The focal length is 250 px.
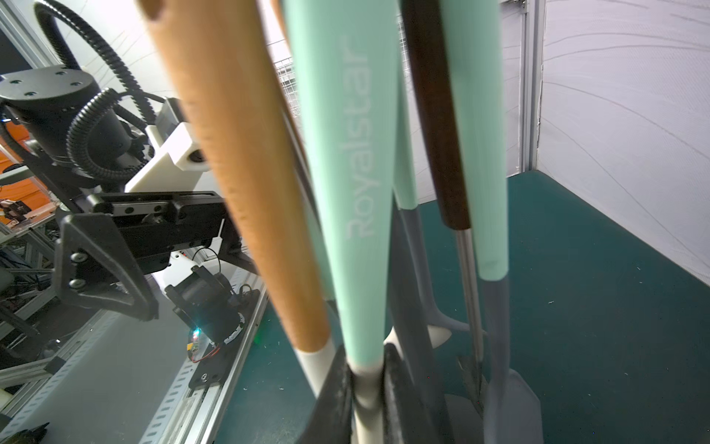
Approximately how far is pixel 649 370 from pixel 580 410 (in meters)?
0.10

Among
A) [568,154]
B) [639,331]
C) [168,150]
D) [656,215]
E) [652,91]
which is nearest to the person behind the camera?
[168,150]

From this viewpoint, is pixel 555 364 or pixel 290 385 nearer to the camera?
pixel 555 364

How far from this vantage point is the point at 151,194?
0.21 metres

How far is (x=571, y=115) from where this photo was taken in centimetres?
51.8

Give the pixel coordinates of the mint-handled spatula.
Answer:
(345, 192)

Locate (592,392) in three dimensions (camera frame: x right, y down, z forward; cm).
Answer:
(26.6, 19.1, 29.0)

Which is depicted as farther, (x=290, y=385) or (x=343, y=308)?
(x=290, y=385)

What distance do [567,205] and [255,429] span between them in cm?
70.2

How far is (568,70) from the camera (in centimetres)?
49.8

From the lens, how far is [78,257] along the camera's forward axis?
16.7cm

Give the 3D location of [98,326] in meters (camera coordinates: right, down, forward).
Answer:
(-0.724, 0.279, 0.679)

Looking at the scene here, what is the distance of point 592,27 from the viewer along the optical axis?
16.84 inches

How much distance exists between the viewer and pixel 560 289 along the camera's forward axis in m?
0.40

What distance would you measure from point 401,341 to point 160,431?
0.53 metres

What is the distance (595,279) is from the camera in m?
0.40

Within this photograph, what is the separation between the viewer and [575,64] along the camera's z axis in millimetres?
478
